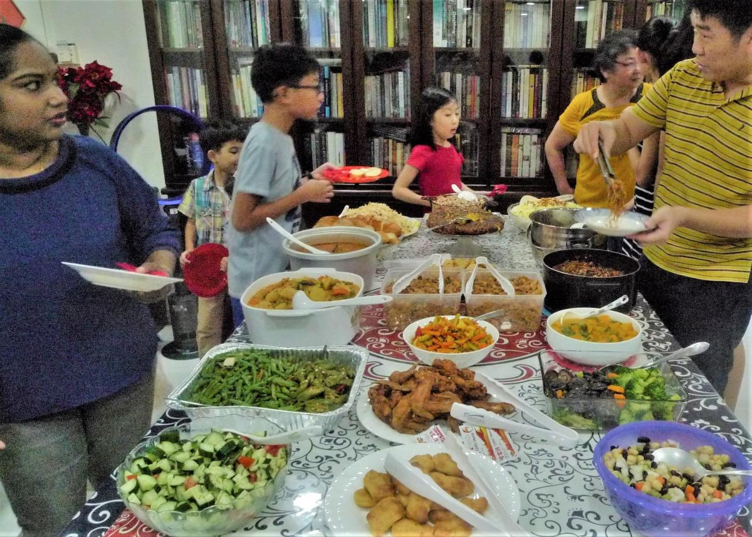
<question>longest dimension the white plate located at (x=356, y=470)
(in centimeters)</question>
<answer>26cm</answer>
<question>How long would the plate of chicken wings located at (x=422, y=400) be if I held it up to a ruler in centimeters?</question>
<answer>26cm</answer>
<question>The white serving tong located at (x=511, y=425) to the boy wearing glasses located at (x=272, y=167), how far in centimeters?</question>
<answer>108cm</answer>
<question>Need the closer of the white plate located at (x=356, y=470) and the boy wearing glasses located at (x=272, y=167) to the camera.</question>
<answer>the white plate</answer>
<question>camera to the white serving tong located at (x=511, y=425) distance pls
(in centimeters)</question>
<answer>116cm</answer>
